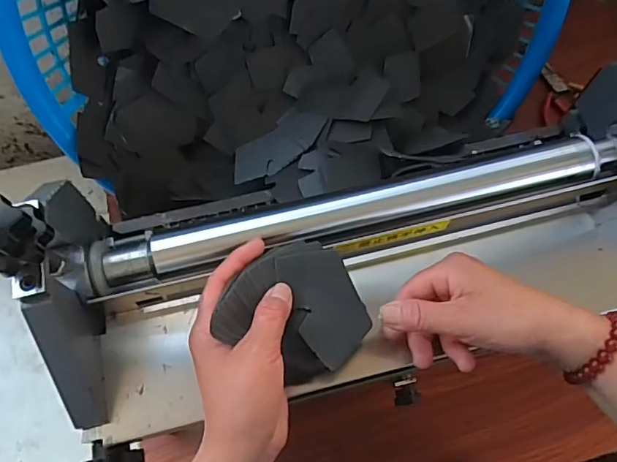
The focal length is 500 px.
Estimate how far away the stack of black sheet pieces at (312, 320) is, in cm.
35.4
